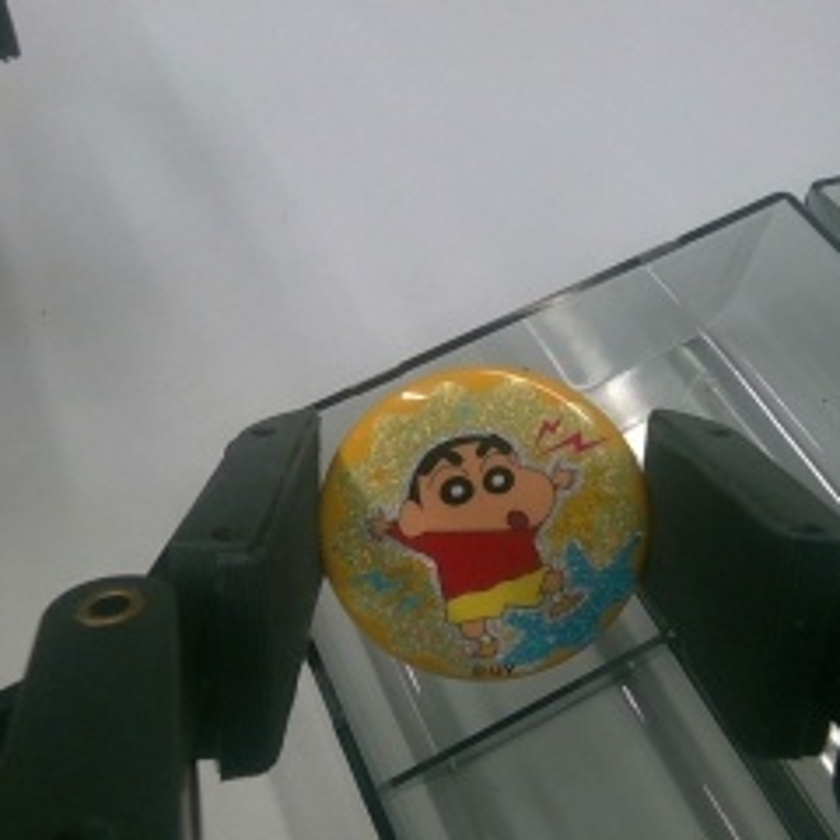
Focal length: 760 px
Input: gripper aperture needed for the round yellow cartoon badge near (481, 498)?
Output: Approx. 3.6 centimetres
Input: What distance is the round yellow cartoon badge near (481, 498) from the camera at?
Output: Approx. 8.3 centimetres
